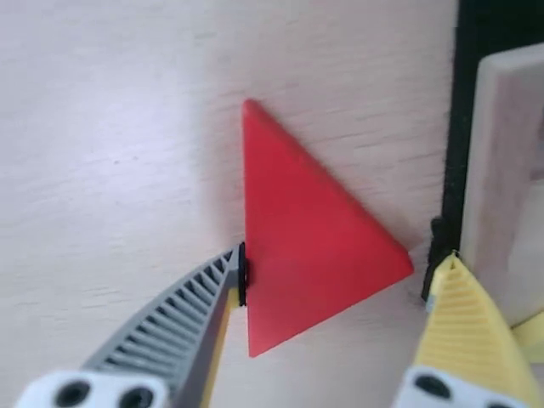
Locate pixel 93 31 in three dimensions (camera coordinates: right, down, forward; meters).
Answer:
(-0.034, -0.033, 0.077)

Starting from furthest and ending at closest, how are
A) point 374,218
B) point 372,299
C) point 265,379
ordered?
point 265,379 → point 372,299 → point 374,218

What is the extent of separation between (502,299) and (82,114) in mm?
131

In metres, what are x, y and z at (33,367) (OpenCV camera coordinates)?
(-0.093, 0.068, 0.157)

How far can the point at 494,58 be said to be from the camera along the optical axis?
0.08 metres

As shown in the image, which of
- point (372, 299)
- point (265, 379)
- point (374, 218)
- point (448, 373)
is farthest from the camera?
point (265, 379)

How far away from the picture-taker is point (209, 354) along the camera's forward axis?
0.290 feet

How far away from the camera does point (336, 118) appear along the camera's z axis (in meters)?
0.09

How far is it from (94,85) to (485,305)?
0.342 feet

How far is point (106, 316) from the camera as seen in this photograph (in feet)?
0.44

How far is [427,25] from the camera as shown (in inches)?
2.92

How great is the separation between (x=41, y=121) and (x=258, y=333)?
9.3 cm

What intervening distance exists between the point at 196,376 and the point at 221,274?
0.100 ft

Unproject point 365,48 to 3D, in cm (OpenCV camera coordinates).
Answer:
(2.0, -3.0, 7.7)

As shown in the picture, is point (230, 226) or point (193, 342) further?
point (230, 226)

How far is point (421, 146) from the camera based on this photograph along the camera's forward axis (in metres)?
0.09

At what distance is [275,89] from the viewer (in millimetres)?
83

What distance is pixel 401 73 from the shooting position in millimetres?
80

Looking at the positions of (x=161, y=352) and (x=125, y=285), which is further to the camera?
(x=125, y=285)

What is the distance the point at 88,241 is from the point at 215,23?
0.07m

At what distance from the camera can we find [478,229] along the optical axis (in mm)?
100

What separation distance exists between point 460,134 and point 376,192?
0.02m

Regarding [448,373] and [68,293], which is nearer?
[448,373]
